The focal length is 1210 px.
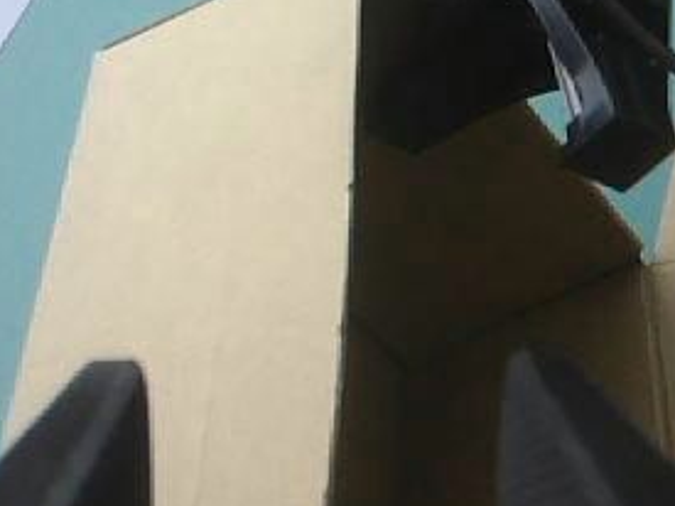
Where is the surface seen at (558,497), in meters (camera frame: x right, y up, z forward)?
(0.017, -0.019, 0.098)

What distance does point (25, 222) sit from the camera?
607mm

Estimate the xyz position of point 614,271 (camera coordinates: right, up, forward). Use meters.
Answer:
(0.098, -0.006, 0.433)

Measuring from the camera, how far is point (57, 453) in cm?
9.7

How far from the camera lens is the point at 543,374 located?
113 mm

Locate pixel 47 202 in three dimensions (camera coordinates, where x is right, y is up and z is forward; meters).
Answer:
(-0.145, 0.025, 0.605)

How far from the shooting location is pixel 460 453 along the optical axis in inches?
17.22

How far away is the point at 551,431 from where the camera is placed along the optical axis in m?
0.101

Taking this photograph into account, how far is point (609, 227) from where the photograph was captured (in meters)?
0.406

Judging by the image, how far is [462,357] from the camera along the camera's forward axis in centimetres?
45.4

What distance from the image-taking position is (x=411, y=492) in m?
0.440

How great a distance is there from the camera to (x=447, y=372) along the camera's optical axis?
0.454 meters
